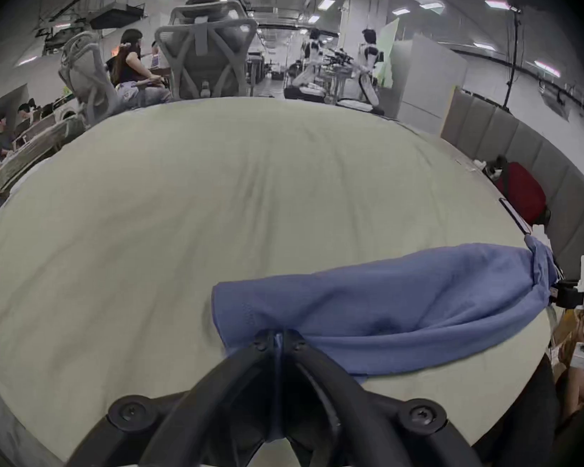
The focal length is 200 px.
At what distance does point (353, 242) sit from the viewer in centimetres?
18.9

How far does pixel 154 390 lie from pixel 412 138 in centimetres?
92.1

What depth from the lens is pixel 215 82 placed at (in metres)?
0.870

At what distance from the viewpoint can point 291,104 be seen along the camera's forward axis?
0.704 metres

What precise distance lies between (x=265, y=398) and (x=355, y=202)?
0.222m

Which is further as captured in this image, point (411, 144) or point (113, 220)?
point (411, 144)

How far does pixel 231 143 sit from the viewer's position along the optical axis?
0.334 meters

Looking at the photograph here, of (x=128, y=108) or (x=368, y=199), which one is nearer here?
(x=368, y=199)

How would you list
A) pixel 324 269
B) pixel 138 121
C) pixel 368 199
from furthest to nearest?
1. pixel 138 121
2. pixel 368 199
3. pixel 324 269

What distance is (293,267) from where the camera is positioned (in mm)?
160

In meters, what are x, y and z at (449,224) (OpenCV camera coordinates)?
(0.241, -0.018, 0.251)

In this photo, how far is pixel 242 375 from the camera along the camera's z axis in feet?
0.212

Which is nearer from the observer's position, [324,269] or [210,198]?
[324,269]

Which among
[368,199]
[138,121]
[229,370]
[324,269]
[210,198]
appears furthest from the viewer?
[138,121]

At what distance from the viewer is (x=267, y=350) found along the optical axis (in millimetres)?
82

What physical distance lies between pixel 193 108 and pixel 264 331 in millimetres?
795

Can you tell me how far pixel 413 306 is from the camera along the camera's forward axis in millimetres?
126

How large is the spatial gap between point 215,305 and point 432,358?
15.8 cm

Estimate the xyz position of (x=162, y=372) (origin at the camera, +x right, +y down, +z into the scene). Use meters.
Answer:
(-0.079, 0.085, 0.087)

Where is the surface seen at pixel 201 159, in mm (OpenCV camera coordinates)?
(-136, -117, 278)

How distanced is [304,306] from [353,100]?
324.4cm

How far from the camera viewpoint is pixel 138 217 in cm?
17.5

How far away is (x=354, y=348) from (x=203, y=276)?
0.119 meters
